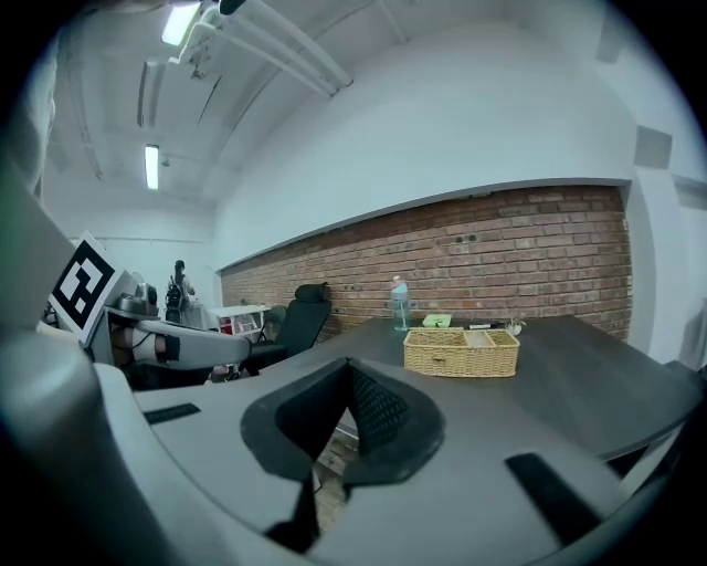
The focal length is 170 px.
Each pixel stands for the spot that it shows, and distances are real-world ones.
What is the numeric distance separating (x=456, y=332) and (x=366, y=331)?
0.476 metres

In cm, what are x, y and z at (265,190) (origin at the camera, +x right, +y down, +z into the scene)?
(-101.3, -101.2, 170.3)

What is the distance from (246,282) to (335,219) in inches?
78.51

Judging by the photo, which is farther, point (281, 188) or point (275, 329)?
point (275, 329)

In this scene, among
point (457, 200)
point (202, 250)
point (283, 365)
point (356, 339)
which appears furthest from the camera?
point (202, 250)

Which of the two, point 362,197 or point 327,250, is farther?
point 327,250

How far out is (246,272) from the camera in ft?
7.616

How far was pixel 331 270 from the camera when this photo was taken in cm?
133.6

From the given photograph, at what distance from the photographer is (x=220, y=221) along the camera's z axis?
9.423 feet

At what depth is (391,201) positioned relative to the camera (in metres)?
0.891

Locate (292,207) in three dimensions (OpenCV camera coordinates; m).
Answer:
(-0.544, -0.633, 1.403)

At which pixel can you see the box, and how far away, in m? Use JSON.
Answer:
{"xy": [461, 352], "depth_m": 0.353}

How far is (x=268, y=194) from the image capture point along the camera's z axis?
1.652 metres

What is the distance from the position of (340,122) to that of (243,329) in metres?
2.253

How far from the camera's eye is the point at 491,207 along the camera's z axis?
0.705 m

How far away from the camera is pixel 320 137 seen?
1.190 metres

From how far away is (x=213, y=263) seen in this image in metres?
3.199

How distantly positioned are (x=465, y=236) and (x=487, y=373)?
2.378 ft
